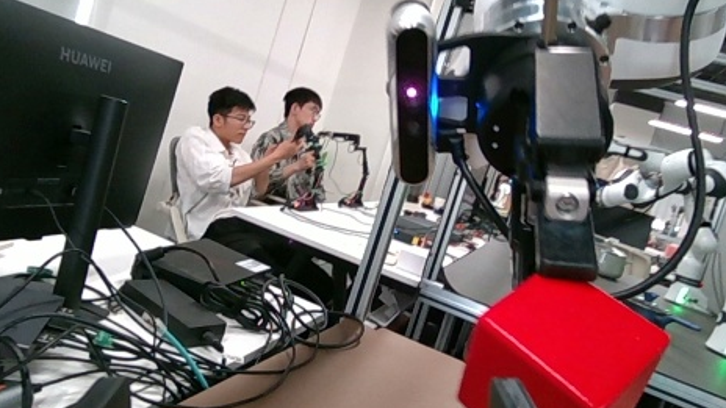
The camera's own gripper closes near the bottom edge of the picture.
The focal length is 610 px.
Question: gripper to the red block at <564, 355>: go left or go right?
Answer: right

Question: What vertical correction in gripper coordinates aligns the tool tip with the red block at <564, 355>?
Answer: 25 mm down

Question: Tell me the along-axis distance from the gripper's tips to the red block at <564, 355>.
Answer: around 81 mm

